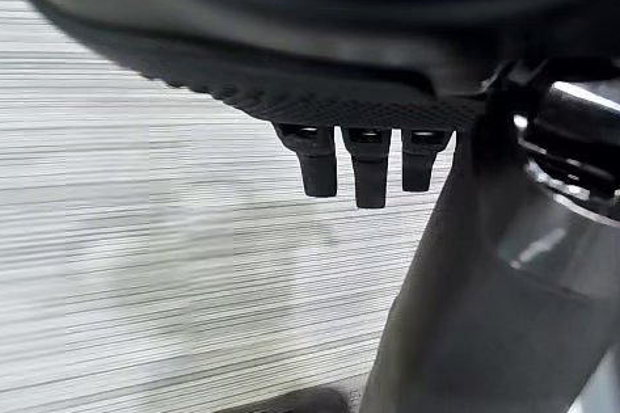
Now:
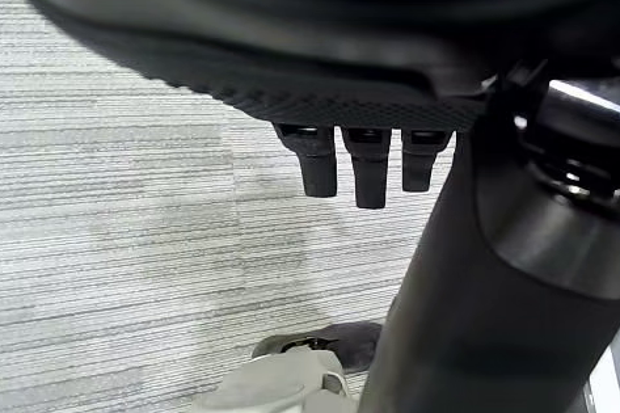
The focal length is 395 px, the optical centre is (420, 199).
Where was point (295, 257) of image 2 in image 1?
[256, 311]
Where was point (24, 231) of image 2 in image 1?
out of view
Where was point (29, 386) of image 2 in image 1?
out of view
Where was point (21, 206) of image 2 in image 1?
out of view
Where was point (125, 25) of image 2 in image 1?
on the gripper
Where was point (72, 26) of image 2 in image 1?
on the gripper
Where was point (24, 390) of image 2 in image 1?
out of view
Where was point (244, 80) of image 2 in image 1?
on the gripper
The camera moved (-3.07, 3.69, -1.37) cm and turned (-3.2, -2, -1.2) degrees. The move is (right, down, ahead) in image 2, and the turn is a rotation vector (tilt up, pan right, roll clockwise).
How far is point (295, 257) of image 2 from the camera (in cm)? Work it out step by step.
In image 1: (256, 311)
Lens distortion: small
Without the rotation = (256, 311) rotated by (3.2, 2, 1.2) degrees = (272, 283)
Parallax in y = 283 - 257 = 26 px
Pixels from centre = 283 - 199 = 84 px
Depth = (focal length * move down - pixels from centre * move ahead) / parallax = (395 * 3.69 - 84 * (-1.37)) / 26 = (1457.55 - (-115.08)) / 26 = 1572.63 / 26 = 60.5 cm
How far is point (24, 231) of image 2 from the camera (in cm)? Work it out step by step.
In image 1: out of view, so can't triangulate
Depth: about 52.8 cm
